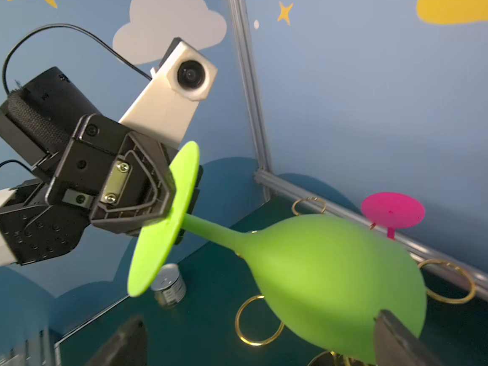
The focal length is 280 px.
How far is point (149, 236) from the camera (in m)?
0.169
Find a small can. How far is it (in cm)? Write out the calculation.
Location: (168, 284)
Endpoints: (153, 291), (183, 280)
Size in the image = sqrt((183 - 153)**2 + (291 - 280)**2) = 32 px
Physical size ~ 7.2 cm
Depth = focal length * physical size / size in the image = 280 * 7.2 / 32 = 63.0 cm
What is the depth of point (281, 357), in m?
0.542
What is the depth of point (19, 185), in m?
0.294
